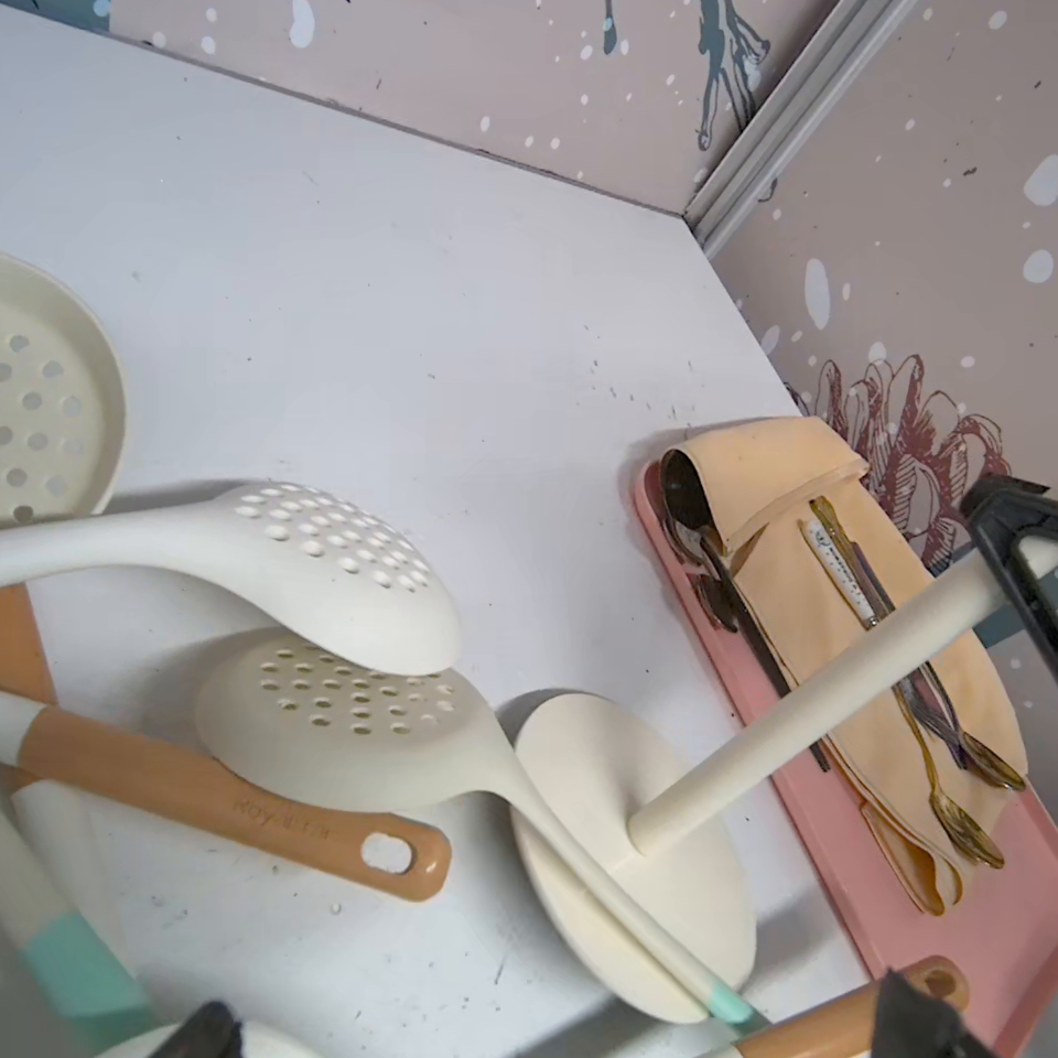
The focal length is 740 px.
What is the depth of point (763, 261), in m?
0.796
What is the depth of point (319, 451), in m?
0.353
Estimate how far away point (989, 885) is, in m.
0.485
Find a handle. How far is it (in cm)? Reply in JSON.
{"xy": [137, 769], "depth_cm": 20.9}
